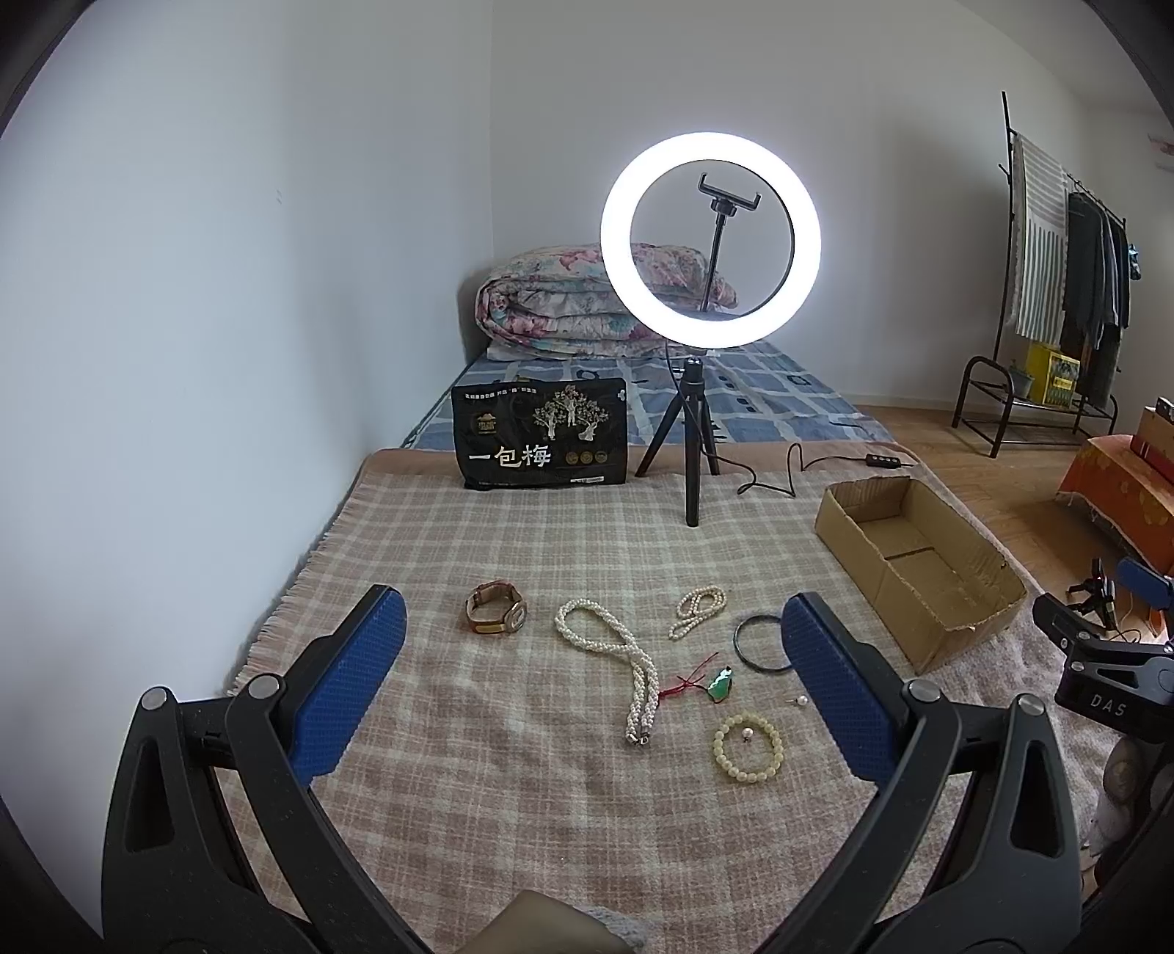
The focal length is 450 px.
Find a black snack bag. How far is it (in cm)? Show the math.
Location: (540, 435)
Edges: (453, 437), (627, 428)
Apparent size = sqrt((627 - 453)**2 + (437 - 428)**2) = 174 px
Physical size ~ 23.9 cm
Distance from the camera = focal length * physical size / apparent size = 450 * 23.9 / 174 = 61.8 cm
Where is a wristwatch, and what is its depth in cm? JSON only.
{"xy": [496, 615], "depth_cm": 42.0}
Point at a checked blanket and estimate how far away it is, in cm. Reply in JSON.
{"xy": [514, 793], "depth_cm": 26.0}
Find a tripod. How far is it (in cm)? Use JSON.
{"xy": [694, 412], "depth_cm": 55.7}
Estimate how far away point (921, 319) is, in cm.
163.9
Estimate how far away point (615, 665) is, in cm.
36.8
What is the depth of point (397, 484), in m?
0.634
